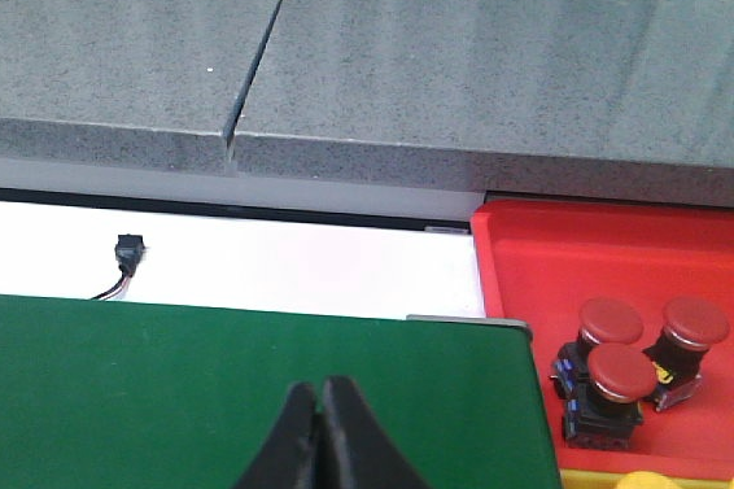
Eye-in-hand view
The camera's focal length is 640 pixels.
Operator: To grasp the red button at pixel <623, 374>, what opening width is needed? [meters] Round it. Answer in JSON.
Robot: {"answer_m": 0.04}
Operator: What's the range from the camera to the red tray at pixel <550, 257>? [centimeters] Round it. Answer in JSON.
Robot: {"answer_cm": 55}
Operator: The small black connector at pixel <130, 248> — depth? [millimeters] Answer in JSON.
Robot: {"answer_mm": 536}
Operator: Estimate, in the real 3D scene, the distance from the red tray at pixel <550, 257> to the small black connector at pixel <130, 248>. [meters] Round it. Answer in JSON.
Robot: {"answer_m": 0.36}
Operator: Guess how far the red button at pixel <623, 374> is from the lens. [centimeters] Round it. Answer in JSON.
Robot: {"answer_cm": 37}
